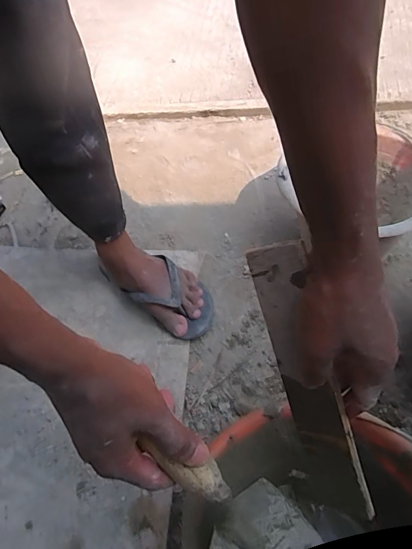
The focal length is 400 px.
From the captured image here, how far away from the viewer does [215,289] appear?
0.697 metres

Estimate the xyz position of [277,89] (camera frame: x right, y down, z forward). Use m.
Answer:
(0.043, -0.113, 0.241)

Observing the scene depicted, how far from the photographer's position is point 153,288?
2.125 ft

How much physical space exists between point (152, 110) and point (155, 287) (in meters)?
0.591

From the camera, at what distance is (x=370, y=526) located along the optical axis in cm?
45.3

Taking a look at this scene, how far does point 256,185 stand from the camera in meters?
0.835

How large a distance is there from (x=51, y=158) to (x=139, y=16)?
101.2 centimetres

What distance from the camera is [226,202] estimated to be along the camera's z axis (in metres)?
0.826

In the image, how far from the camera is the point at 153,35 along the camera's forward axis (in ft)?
3.932

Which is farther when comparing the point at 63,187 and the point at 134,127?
the point at 134,127

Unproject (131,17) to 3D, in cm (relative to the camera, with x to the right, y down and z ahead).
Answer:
(-23.7, -82.2, 126.9)

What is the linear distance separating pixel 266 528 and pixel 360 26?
1.220 ft

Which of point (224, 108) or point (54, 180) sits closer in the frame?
point (54, 180)

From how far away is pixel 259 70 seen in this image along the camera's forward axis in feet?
0.812

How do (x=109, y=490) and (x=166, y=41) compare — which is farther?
(x=166, y=41)

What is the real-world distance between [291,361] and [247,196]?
21.90 inches

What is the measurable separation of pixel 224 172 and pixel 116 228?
318 millimetres

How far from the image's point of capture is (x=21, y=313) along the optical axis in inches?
9.98

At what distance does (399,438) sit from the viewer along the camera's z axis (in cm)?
39.1

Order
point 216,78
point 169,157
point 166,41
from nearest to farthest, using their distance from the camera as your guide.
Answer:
point 169,157, point 216,78, point 166,41

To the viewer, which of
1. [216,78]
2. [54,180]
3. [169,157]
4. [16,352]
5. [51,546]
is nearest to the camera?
[16,352]

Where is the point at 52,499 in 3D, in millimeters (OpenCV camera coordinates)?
(-200, 293, 518)

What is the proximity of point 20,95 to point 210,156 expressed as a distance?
19.02 inches
